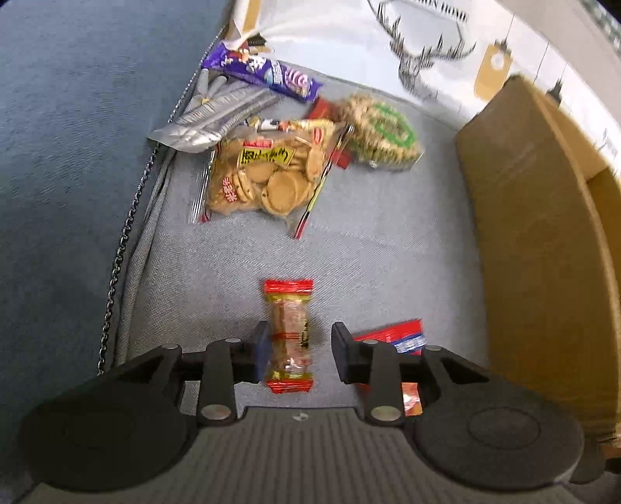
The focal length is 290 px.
Estimate, in the real 3D scene, the distance from the grey cushion at pixel [388, 240] to the biscuit bag at pixel [268, 172]. I need it in cm. A rough figure will do. Don't use digits.

Eleven centimetres

Estimate depth: the grey cushion at pixel [388, 240]. I need it in cm. A rough figure will do. Don't use digits.

Twenty-three centimetres

In the actual world, the small red-ended candy bar at pixel [289, 335] is how far from the surface at [213, 206]? I need it in cm. A rough figure will do. Don't use digits.

Ten centimetres

In the actual world, the surface at [128, 111] is how far from the surface at [512, 330]? I need it in cm. A rough figure will do. Don't use digits.

Thirty-one centimetres

The biscuit bag at pixel [268, 172] or the small red-ended candy bar at pixel [289, 335], which one's closer?

The small red-ended candy bar

